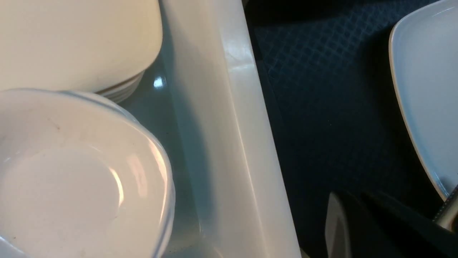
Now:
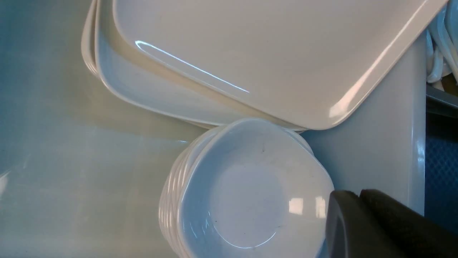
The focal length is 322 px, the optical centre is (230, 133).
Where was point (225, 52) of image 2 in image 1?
out of view
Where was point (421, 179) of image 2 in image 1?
[254, 96]
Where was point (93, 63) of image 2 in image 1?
out of view
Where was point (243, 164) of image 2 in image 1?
[35, 157]
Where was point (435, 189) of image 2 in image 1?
[383, 71]
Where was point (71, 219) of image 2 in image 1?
out of view
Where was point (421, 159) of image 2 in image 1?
[247, 66]
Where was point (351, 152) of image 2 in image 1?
[197, 82]
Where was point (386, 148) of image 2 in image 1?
[211, 65]
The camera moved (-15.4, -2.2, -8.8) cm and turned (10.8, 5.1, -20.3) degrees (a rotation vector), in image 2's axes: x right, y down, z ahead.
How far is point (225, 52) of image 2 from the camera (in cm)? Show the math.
Match in image 1: out of view, so can't triangulate
Estimated depth ≈ 31.4 cm
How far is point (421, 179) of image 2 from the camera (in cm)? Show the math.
Match in image 1: (254, 96)
Lens distortion: small
With the camera's turn undone = (254, 96) rotated by (-10.8, -5.1, 20.3) degrees = (226, 161)
Parallax in x = 226 − 421 = -195 px
Pixels from centre = 226 − 230 = -4 px
Depth = (focal length × move right − pixels from centre × move ahead) / parallax = (322 × (-15.4) − (-4) × (-8.8)) / (-195) = (-4958.8 − 35.2) / (-195) = -4994 / (-195) = 25.6 cm
